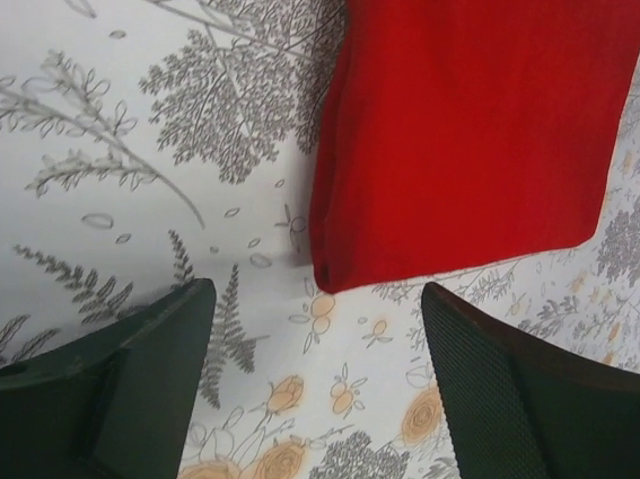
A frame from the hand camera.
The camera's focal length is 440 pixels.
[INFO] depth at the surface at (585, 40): 23.1 cm
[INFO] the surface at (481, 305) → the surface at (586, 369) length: 20.8 cm
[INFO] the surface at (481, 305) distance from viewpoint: 27.7 cm
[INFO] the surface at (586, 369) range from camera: 7.7 cm
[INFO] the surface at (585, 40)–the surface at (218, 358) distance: 24.2 cm
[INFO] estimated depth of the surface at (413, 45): 15.6 cm
